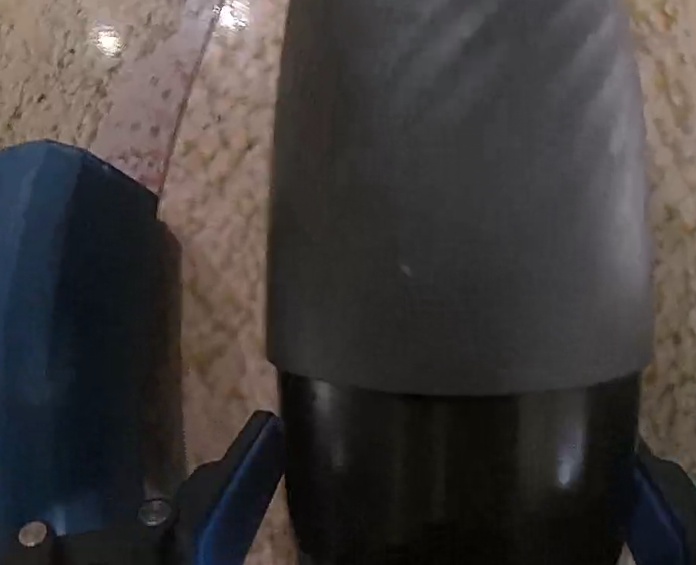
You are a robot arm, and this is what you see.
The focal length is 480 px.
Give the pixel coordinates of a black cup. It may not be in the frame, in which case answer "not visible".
(458, 229)

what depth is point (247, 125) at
Somewhere near 5.9 inches.

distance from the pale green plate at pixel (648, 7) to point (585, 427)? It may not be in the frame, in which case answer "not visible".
not visible

